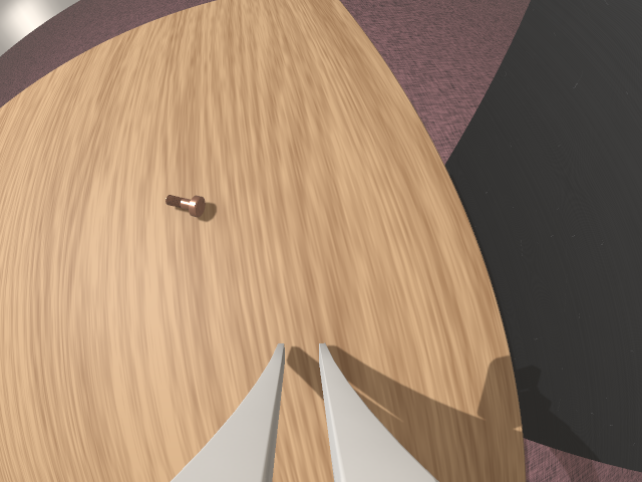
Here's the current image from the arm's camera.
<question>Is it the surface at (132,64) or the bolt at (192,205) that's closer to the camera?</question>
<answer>bolt at (192,205)</answer>
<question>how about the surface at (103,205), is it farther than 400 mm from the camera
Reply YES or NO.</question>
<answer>NO</answer>
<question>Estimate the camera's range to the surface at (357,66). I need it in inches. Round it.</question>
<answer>8</answer>
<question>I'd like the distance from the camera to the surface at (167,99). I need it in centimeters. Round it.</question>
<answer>19</answer>
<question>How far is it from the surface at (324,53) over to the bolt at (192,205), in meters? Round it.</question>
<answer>0.16</answer>
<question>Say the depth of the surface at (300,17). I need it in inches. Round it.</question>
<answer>9</answer>
